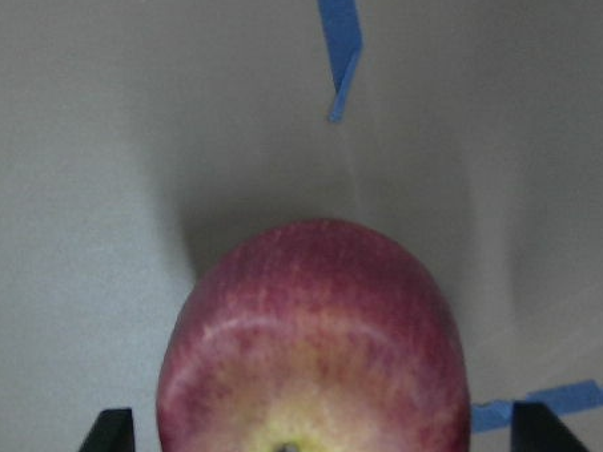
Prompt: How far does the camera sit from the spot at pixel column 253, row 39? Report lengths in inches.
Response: 7

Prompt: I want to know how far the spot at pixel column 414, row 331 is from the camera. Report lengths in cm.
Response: 13

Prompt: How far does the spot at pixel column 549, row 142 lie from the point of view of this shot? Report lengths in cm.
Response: 18

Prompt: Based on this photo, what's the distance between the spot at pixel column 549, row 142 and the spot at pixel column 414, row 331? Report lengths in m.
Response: 0.08

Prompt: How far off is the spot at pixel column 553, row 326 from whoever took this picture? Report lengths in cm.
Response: 19

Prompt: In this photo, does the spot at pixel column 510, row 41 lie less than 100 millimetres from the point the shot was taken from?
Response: nope

